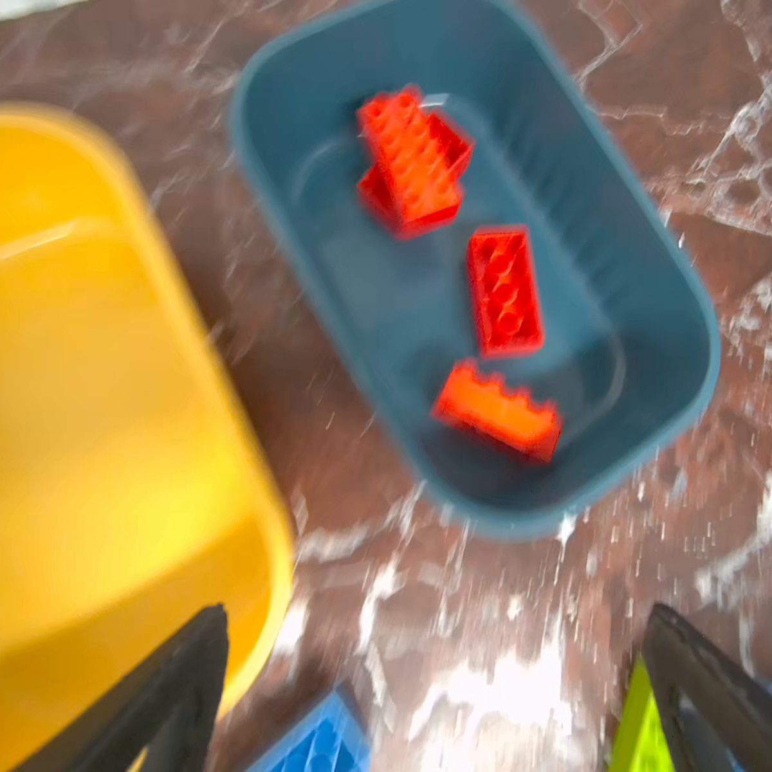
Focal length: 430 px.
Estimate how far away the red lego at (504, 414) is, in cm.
21.7
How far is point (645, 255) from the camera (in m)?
0.226
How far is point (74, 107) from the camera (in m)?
0.253
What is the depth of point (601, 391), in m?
0.262
